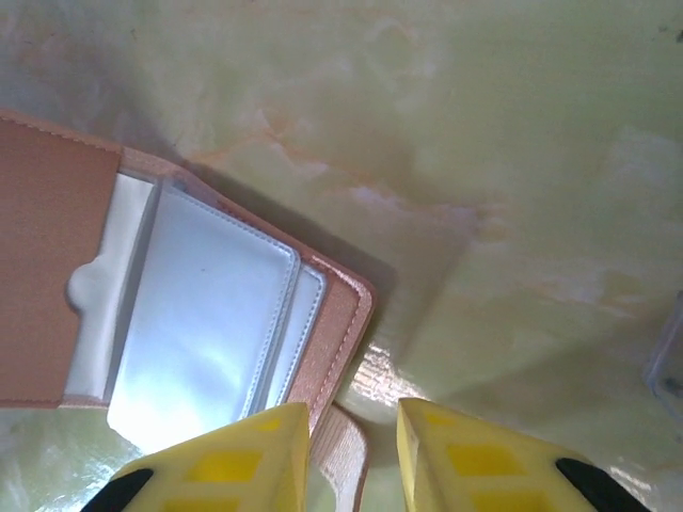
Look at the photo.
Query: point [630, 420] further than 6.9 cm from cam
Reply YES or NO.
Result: YES.
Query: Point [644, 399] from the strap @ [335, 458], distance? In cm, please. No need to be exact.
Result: 8 cm.
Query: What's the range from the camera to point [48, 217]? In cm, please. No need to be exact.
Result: 13 cm.
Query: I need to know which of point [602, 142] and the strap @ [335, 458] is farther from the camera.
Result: The strap @ [335, 458].
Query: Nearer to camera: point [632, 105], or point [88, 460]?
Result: Point [632, 105].
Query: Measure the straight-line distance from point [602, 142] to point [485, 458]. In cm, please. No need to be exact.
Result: 7 cm.
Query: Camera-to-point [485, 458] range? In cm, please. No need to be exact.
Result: 7 cm.
